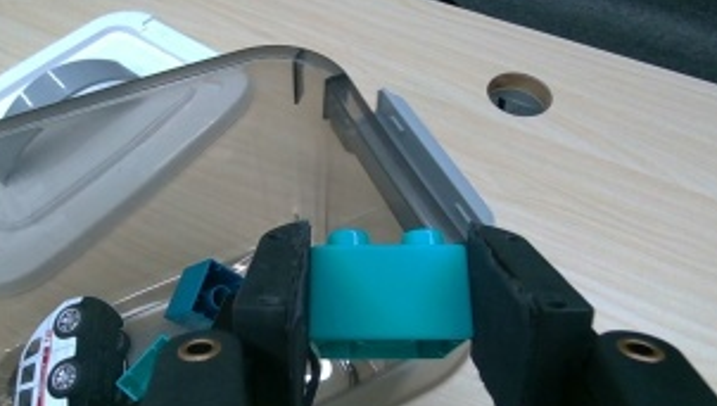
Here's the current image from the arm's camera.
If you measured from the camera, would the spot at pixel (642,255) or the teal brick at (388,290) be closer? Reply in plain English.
In this photo, of the spot at pixel (642,255) and the teal brick at (388,290), the one closer to the camera is the teal brick at (388,290).

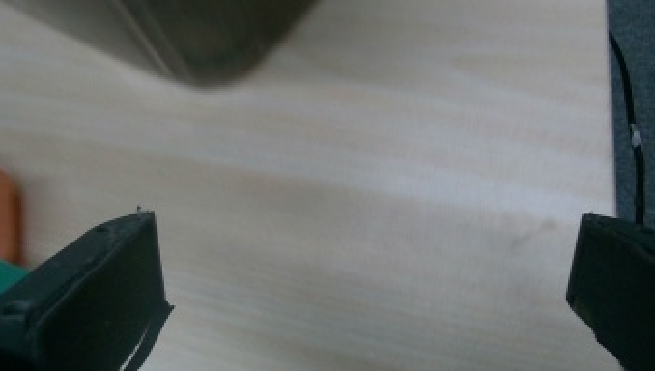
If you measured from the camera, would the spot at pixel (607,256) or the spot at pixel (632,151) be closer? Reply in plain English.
In this photo, of the spot at pixel (607,256) and the spot at pixel (632,151), the one closer to the camera is the spot at pixel (607,256).

